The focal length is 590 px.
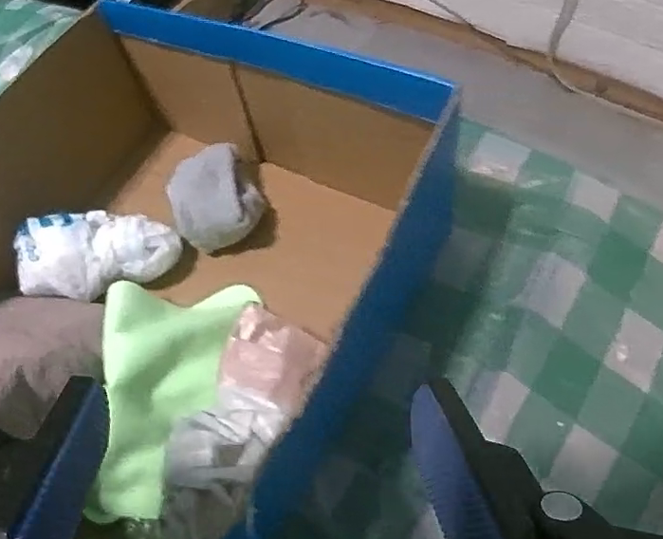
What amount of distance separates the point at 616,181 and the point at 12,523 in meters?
0.799

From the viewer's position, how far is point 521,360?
10.26 inches

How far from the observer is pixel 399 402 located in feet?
0.876

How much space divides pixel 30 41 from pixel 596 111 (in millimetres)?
734

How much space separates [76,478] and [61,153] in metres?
0.257

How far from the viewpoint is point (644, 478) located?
0.785 ft

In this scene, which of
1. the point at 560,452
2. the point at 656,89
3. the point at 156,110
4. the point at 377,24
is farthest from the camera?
the point at 377,24

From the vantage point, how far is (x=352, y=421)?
26.5cm

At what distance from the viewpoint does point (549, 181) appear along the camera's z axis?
29.4cm

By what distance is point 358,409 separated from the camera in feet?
0.877

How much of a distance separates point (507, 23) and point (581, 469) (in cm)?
72.0

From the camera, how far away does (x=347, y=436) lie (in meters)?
0.262

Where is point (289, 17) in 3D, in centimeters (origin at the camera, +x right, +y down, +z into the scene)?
(-6.3, -42.3, 92.1)

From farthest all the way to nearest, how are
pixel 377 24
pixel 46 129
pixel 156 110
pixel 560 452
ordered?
pixel 377 24, pixel 156 110, pixel 46 129, pixel 560 452

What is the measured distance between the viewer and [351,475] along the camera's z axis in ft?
0.831

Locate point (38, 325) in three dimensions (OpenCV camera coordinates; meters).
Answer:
(-0.140, 0.028, 0.256)

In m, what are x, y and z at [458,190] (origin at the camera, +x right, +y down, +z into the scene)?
(0.070, -0.042, 0.312)

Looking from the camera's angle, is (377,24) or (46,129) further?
(377,24)

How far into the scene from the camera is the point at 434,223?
0.253m

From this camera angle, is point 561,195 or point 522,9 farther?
point 522,9

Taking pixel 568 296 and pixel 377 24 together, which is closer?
pixel 568 296

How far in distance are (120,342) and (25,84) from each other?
14.5 centimetres

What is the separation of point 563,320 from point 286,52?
180 mm
